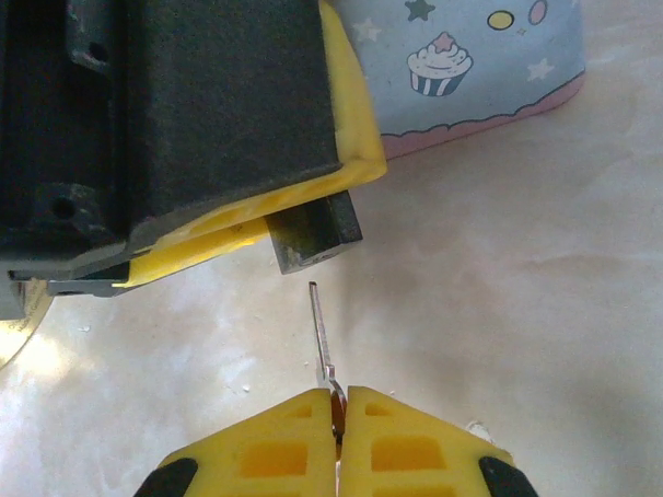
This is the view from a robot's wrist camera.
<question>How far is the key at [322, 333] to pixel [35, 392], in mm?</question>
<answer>about 154 millimeters</answer>
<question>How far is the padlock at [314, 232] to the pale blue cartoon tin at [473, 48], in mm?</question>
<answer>about 62 millimeters</answer>
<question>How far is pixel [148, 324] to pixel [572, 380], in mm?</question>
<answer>about 152 millimeters</answer>
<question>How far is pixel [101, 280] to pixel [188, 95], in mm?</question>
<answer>about 51 millimeters</answer>
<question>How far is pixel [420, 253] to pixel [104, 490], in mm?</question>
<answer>about 135 millimeters</answer>
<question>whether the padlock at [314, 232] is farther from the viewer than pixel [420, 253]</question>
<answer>no</answer>
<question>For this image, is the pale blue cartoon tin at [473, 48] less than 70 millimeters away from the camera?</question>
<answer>no</answer>
